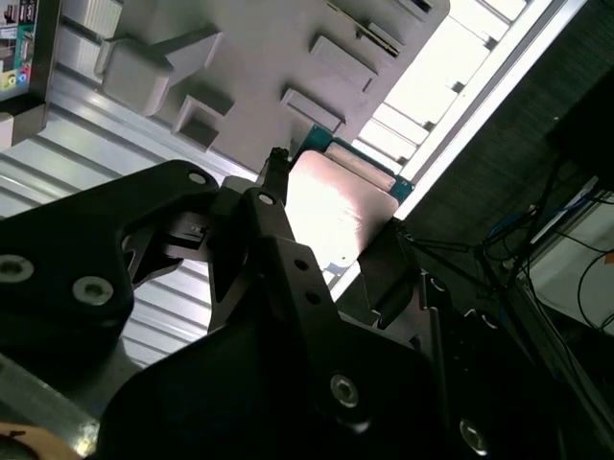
(1) What's nearer the camera in this picture, the cpu at [336, 205] or point [186, 356]?
Solution: It's point [186, 356].
(2) What's nearer the camera in this picture, point [474, 211] or point [281, 83]?
Solution: It's point [281, 83].
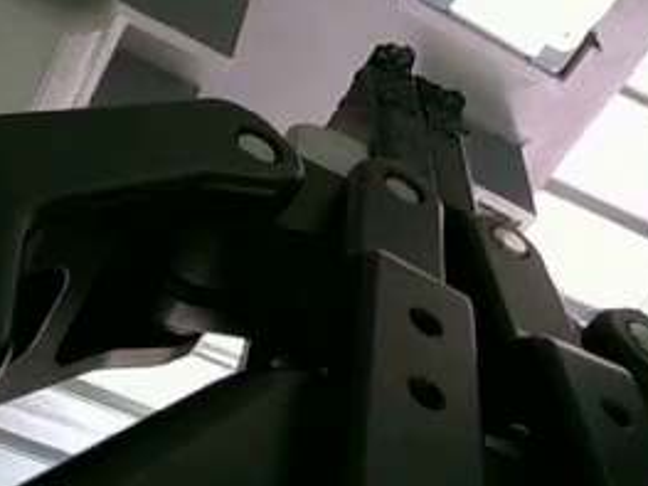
(3) What's nearer the camera in this picture, point [16, 131] or point [592, 70]?
Solution: It's point [16, 131].
(4) What's nearer the camera in this picture, point [72, 43] or point [577, 136]?
Solution: It's point [72, 43].
